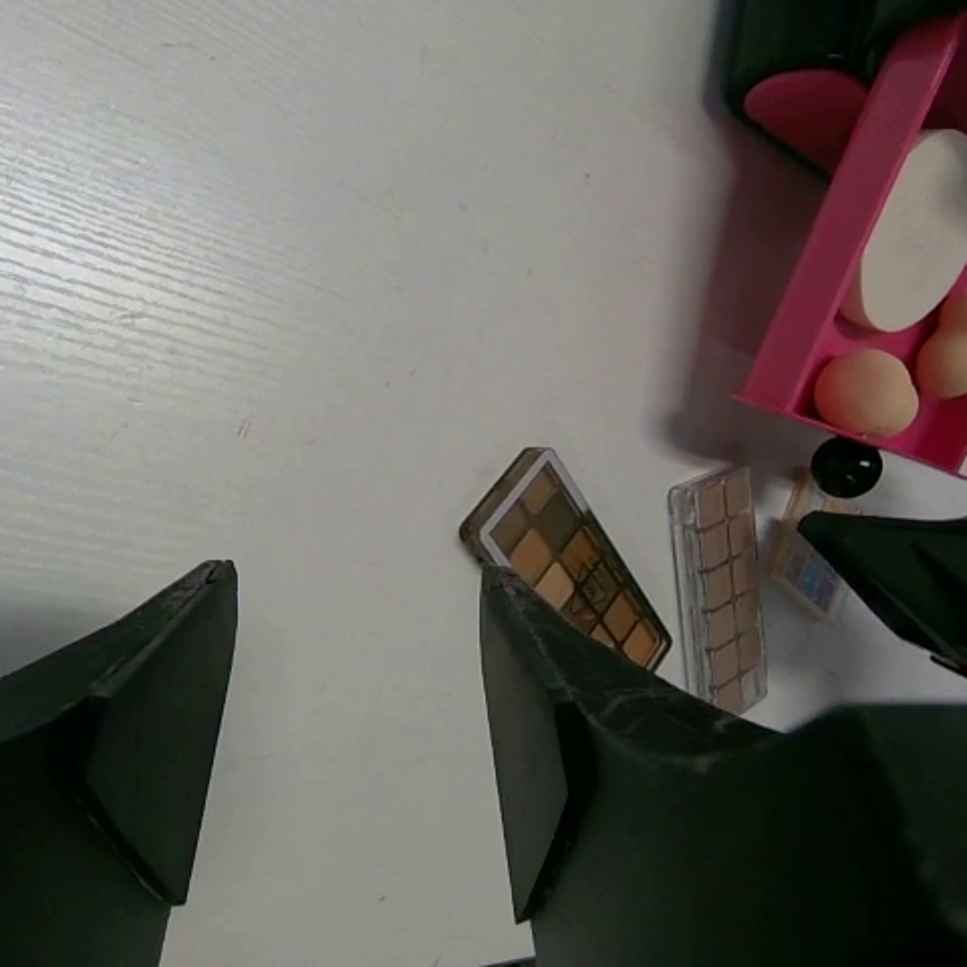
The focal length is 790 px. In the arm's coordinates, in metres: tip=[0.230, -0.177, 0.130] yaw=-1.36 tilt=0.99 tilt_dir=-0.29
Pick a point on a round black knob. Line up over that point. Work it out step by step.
Round black knob: at (845, 464)
Spot straight below the gripper: (144, 525)
Gap right in the picture ≈ 0.316 m
Gap up in the picture ≈ 0.017 m
Picture right, in the arm's axes = (cos(yaw), sin(yaw)) = (cos(-1.36), sin(-1.36)) = (0.209, -0.978)
Picture up, in the arm's axes = (-sin(yaw), cos(yaw)) = (0.978, 0.209)
Move = gap right * picture right + gap up * picture up = 0.316 * (0.209, -0.978) + 0.017 * (0.978, 0.209) = (0.083, -0.305) m
New position = tip + move = (0.230, -0.177) + (0.083, -0.305) = (0.313, -0.482) m
Distance to move = sqrt(0.083^2 + (-0.305)^2) = 0.316 m
Already lined up (within 0.02 m)? 0.316 >= 0.02, so no
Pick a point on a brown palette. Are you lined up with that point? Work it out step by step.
Brown palette: at (534, 524)
Spot straight below the gripper: (144, 525)
Gap right in the picture ≈ 0.159 m
Gap up in the picture ≈ -0.007 m
Picture right, in the arm's axes = (cos(yaw), sin(yaw)) = (cos(-1.36), sin(-1.36)) = (0.209, -0.978)
Picture up, in the arm's axes = (-sin(yaw), cos(yaw)) = (0.978, 0.209)
Move = gap right * picture right + gap up * picture up = 0.159 * (0.209, -0.978) + (-0.007) * (0.978, 0.209) = (0.026, -0.157) m
New position = tip + move = (0.230, -0.177) + (0.026, -0.157) = (0.256, -0.334) m
Distance to move = sqrt(0.026^2 + (-0.157)^2) = 0.159 m
Lined up (within 0.02 m)? 0.159 >= 0.02, so no
